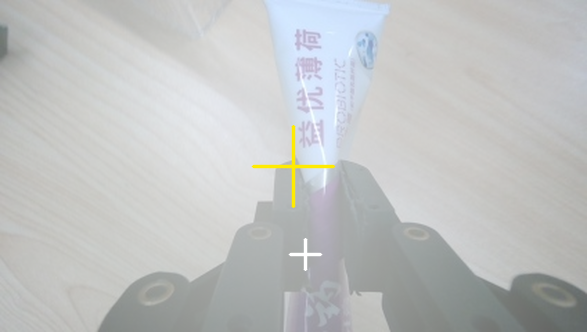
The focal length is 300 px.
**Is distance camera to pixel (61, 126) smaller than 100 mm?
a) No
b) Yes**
a

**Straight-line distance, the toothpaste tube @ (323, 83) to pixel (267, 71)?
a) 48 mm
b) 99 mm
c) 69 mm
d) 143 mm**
b

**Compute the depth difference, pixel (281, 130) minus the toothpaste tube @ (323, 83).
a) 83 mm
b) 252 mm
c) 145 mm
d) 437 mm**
a

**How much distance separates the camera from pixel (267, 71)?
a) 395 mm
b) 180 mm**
b

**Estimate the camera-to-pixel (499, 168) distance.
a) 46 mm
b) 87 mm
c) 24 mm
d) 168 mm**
d

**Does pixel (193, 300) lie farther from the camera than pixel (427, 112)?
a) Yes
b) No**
b

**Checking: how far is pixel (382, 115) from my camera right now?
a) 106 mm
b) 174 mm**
b

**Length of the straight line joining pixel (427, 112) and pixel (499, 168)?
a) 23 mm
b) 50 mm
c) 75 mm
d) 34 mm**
b

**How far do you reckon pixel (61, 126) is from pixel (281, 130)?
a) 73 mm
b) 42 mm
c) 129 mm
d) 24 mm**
c

